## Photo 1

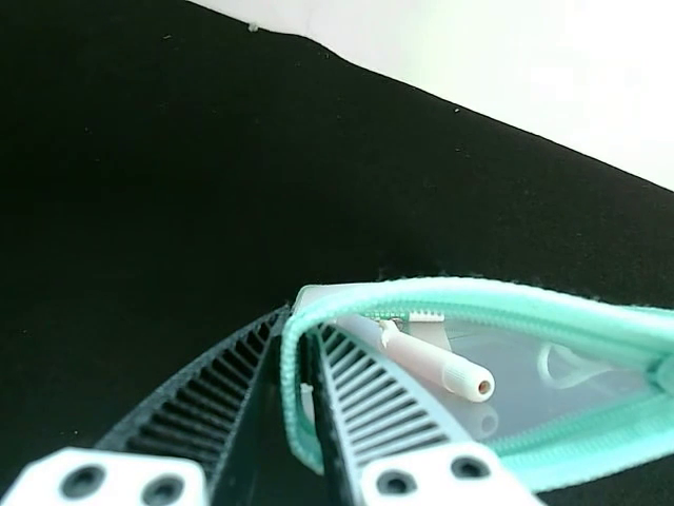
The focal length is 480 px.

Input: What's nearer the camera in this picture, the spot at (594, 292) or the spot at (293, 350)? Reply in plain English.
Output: Pretty sure it's the spot at (293, 350).
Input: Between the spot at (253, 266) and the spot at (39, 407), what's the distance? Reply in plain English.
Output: Roughly 13 cm.
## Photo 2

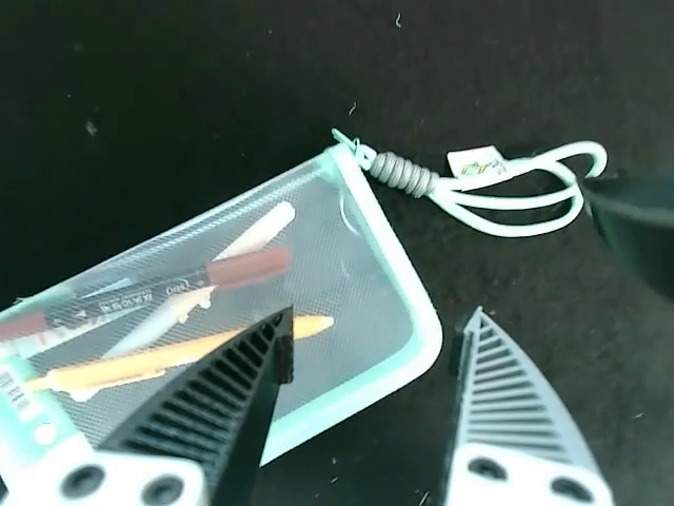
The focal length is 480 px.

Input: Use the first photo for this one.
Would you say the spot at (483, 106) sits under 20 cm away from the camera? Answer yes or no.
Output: No
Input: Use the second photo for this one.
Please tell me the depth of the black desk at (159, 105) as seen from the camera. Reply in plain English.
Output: The camera is 24 cm from the black desk at (159, 105).
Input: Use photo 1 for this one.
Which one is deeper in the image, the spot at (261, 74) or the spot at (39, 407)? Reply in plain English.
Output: The spot at (261, 74) lies farther out.
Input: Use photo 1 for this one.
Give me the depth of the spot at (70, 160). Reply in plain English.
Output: It's about 27 cm away.
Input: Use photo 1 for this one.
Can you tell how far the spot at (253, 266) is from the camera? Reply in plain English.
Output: 28 cm from the camera.
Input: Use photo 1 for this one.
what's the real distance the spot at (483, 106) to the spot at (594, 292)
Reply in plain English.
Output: About 14 cm.
